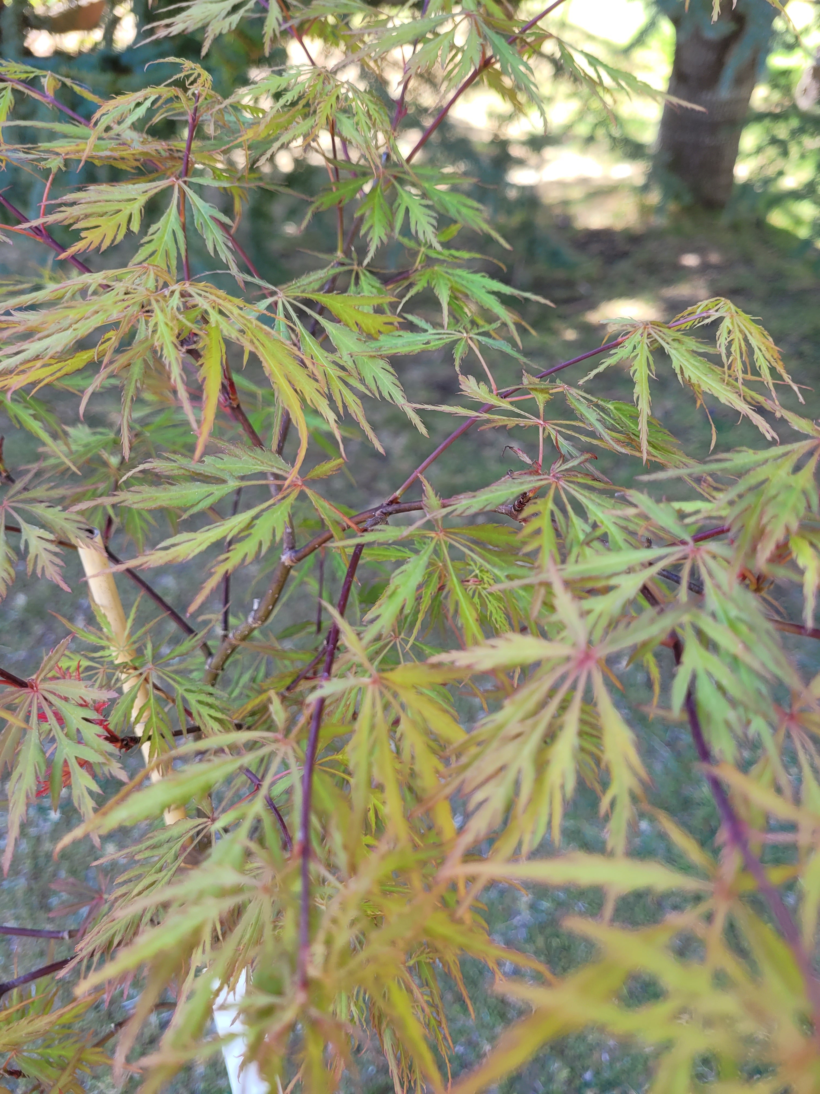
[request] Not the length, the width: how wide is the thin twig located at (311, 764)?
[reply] 0.4 centimeters
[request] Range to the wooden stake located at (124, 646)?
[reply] 72.8 centimeters
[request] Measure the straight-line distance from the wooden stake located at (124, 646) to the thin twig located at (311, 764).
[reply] 34.6 centimeters
